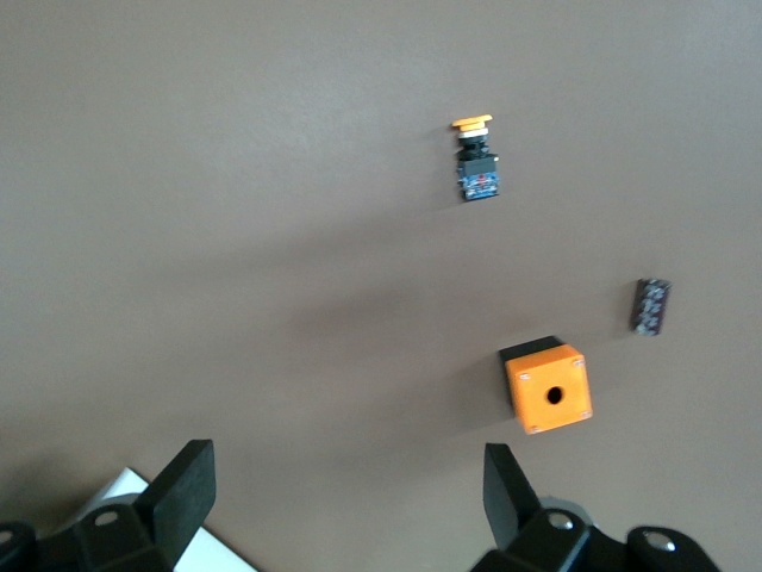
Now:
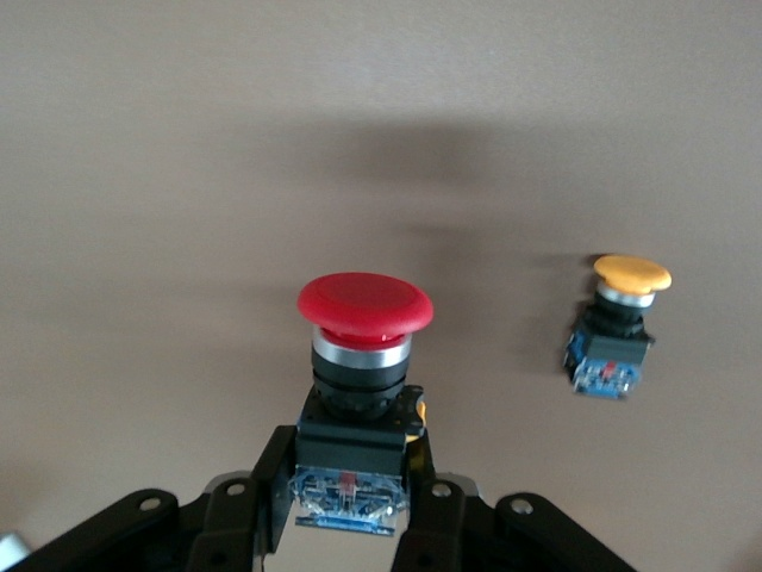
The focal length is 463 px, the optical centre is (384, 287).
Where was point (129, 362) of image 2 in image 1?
[193, 288]
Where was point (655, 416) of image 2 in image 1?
[526, 212]
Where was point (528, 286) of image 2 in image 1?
[423, 153]
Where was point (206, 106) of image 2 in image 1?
[211, 101]
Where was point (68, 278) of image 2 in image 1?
[142, 239]
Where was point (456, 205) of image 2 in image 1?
[368, 117]
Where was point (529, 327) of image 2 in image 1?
[433, 178]
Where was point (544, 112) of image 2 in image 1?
[397, 52]
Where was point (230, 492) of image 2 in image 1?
on the gripper
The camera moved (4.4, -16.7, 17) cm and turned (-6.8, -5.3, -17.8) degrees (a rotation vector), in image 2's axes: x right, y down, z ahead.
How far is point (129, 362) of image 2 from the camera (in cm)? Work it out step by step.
In image 1: (193, 288)
Lens distortion: small
Corrected for the turn = (193, 288) rotated by (6.8, 5.3, 17.8) degrees = (256, 183)
Parallax in y = 183 - 362 = -179 px
Pixels from centre = 183 - 287 = -104 px
Depth = (focal length * move down - pixels from centre * move ahead) / parallax = (463 * (-16.7) - (-104) * 17) / (-179) = (-7732.1 - (-1768)) / (-179) = -5964.1 / (-179) = 33.3 cm
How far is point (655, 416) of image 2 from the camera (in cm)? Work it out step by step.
In image 1: (526, 212)
Lens distortion: small
Corrected for the turn = (526, 212) rotated by (6.8, 5.3, 17.8) degrees = (603, 209)
Parallax in y = 209 - 416 = -207 px
Pixels from centre = 209 - 287 = -78 px
Depth = (focal length * move down - pixels from centre * move ahead) / parallax = (463 * (-16.7) - (-78) * 17) / (-207) = (-7732.1 - (-1326)) / (-207) = -6406.1 / (-207) = 30.9 cm
